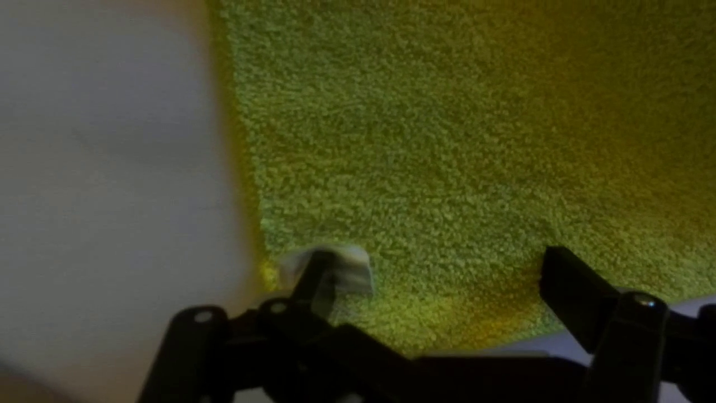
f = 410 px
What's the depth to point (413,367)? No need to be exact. I'd estimate 8 cm.
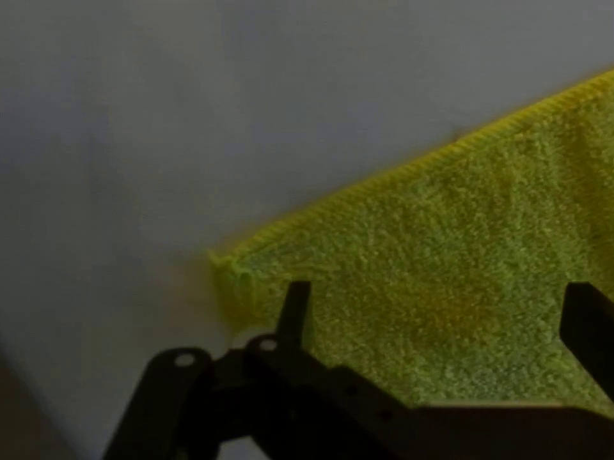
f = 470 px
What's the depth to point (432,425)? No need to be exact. I'd estimate 8 cm.
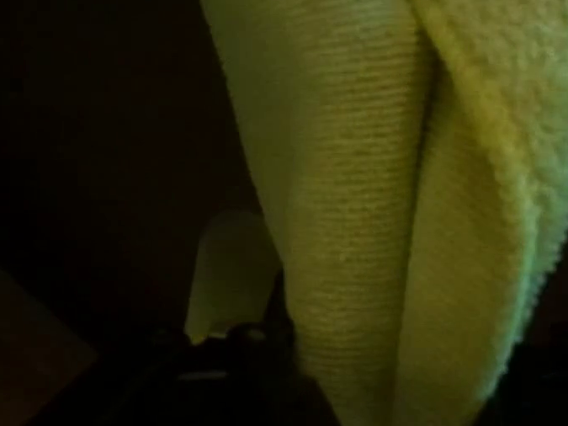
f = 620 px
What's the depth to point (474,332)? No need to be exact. I'd estimate 10 cm.
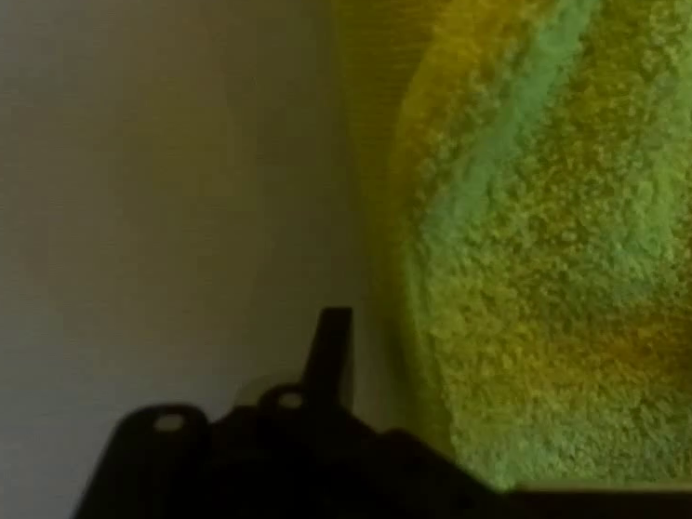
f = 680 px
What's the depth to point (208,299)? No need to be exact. I'd estimate 17 cm.
